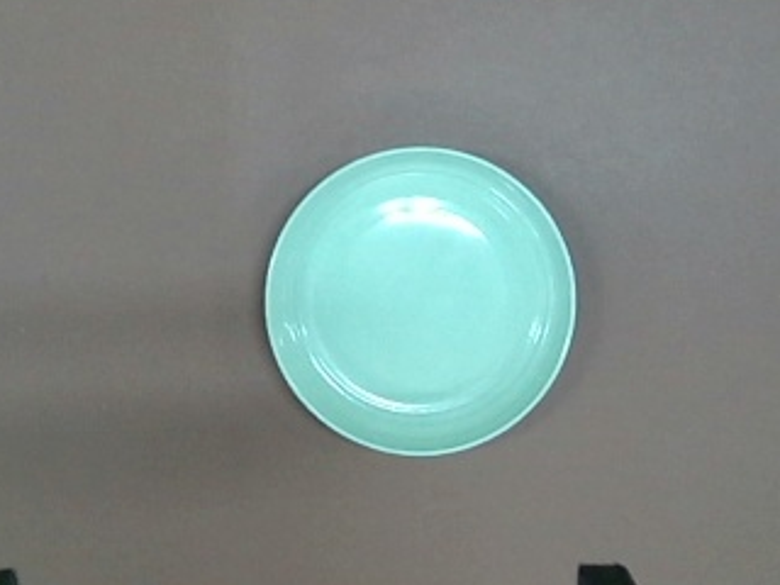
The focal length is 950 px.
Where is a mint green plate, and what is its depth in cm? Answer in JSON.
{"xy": [418, 296], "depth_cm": 62.2}
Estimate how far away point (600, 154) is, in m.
0.62
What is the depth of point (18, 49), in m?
0.62
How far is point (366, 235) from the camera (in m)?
0.62
